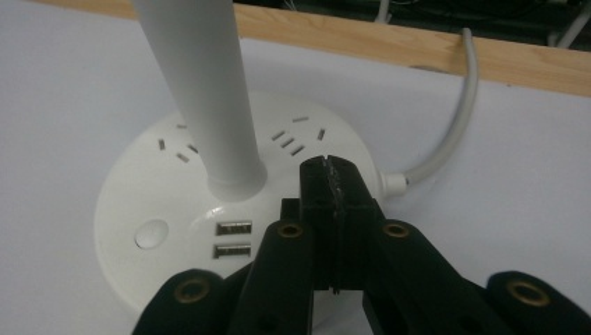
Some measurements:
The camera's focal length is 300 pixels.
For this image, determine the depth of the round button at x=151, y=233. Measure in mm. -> 111 mm
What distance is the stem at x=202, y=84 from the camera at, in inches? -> 3.1 in
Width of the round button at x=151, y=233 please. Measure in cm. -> 1.2 cm
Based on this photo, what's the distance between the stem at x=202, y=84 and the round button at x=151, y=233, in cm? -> 6.3 cm
